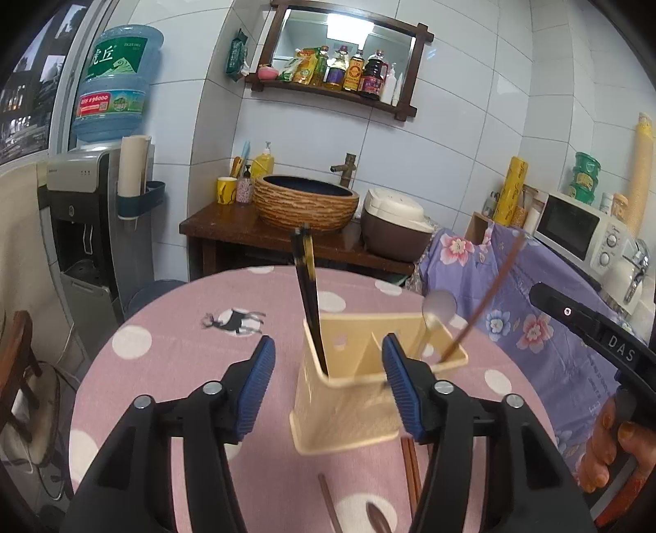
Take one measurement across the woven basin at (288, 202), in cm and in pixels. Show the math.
Physical span ≈ 34.6 cm
Edges: (253, 198), (355, 209)
Apparent span = √((355 − 253)² + (209 − 198)²) = 103 px
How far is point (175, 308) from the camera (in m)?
0.377
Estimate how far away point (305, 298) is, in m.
0.188
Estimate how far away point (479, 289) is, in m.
0.799
